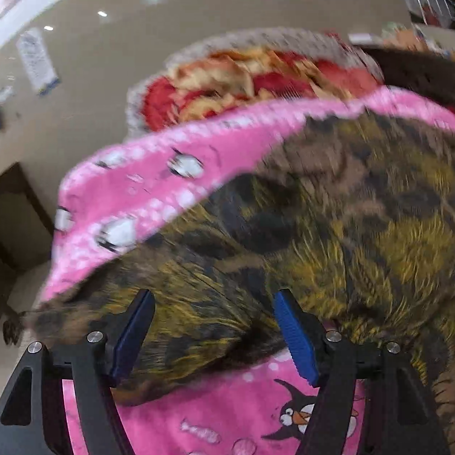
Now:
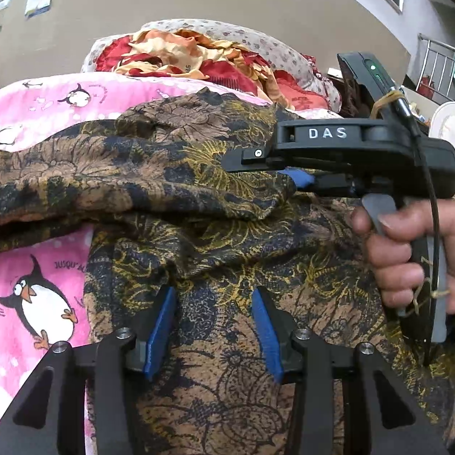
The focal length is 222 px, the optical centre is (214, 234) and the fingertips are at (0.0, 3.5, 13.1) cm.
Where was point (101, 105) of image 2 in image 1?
[222, 169]
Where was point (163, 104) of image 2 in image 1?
[286, 148]
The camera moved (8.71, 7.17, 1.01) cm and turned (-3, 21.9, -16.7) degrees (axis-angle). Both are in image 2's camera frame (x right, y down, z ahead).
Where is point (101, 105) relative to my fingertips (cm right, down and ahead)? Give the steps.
Same point in image 1: (222, 169)
Lens distortion: too large to triangulate
Depth by eye: about 22.6 cm
Right of the camera: about -14.8 cm
Down from the camera: about -16.8 cm
From the fingertips = (right, down, depth) - fingertips = (-14.8, -16.8, 22.6) - (0.0, 3.5, 13.1) = (-14.8, -20.3, 9.5) cm
Between the fingers? no
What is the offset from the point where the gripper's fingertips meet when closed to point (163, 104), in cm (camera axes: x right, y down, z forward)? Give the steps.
Same point in image 1: (286, 148)
Lens distortion: too large to triangulate
Depth by eye: about 25.5 cm
Right of the camera: about -6.8 cm
Down from the camera: about -17.5 cm
From the fingertips = (right, down, depth) - fingertips = (-6.8, -17.5, 25.5) - (0.0, 3.5, 13.1) = (-6.8, -21.0, 12.4) cm
Between the fingers? no
